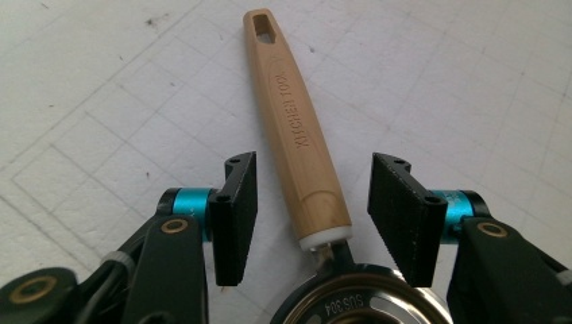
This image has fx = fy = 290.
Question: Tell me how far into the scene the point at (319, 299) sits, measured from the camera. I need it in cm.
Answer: 10.0 cm

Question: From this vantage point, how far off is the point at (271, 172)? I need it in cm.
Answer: 12.9 cm

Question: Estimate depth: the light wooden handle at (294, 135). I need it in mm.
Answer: 114 mm

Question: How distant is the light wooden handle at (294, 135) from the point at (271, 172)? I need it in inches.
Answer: 0.9 in

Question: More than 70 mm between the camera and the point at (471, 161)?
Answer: yes

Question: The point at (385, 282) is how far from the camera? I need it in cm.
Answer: 10.2 cm

